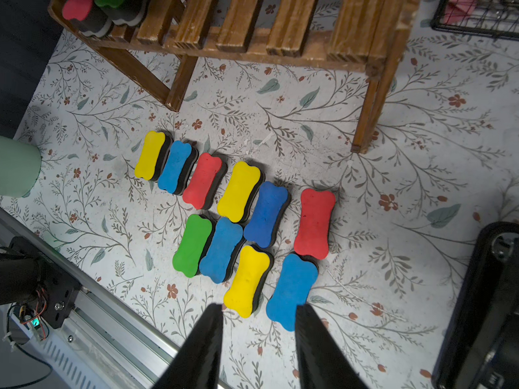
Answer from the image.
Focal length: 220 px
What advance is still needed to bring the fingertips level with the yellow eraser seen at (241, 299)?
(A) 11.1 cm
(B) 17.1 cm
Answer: (A)
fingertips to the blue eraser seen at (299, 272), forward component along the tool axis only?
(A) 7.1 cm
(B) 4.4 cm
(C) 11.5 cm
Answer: (C)
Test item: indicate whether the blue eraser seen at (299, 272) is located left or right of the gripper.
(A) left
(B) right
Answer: (B)
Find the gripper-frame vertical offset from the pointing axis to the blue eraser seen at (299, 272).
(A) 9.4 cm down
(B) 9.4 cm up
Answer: (A)
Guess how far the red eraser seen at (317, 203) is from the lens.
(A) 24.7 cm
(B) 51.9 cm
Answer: (A)
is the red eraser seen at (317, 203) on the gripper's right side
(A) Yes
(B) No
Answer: (A)
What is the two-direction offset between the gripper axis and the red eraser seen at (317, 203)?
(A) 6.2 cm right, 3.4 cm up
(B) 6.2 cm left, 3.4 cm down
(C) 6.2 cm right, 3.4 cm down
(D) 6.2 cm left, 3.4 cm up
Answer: (C)
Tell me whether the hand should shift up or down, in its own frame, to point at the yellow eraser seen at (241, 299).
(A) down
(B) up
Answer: (A)
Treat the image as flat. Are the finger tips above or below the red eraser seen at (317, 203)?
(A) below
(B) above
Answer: (A)
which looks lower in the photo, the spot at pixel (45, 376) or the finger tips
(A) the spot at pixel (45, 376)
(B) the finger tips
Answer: (A)
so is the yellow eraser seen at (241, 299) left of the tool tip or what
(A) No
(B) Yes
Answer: (B)
